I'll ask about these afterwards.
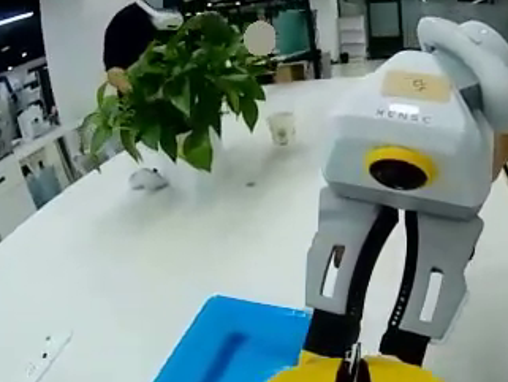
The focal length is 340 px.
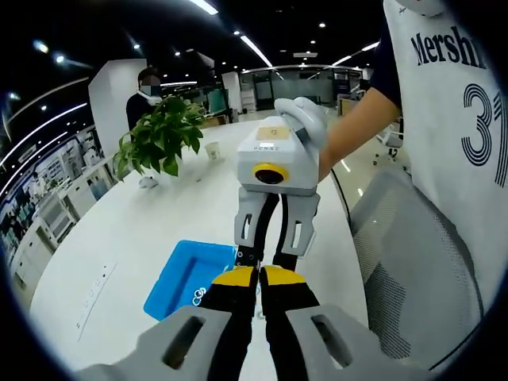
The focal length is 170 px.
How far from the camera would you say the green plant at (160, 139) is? About 0.441 m.
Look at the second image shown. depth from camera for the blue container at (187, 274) About 0.286 m.
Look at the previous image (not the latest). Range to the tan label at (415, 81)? Approximately 0.107 m.
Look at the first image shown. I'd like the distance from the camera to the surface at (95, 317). Estimated at 0.416 m.
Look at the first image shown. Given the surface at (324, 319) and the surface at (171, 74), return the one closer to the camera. The surface at (324, 319) is nearer.
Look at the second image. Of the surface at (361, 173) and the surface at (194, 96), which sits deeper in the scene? That would be the surface at (194, 96).
